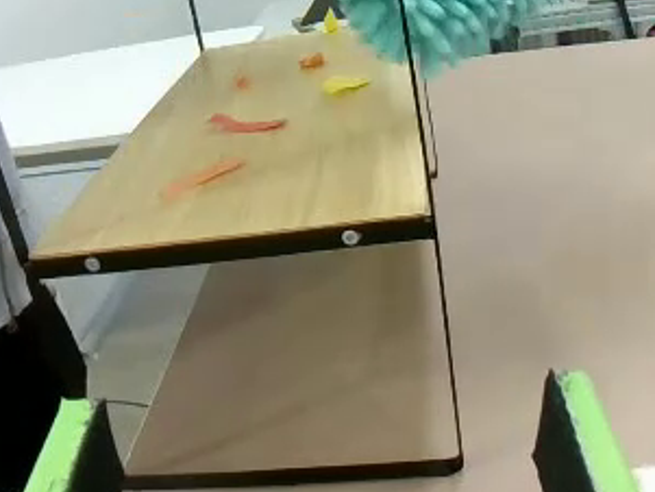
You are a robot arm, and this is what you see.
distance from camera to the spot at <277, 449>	0.463 m.
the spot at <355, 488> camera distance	0.427 m.
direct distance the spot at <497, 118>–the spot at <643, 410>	0.499 m.
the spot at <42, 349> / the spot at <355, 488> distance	0.416 m.
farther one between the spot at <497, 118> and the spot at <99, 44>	The spot at <99, 44>.
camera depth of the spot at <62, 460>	0.120 m.
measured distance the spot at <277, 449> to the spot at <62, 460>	0.355 m.
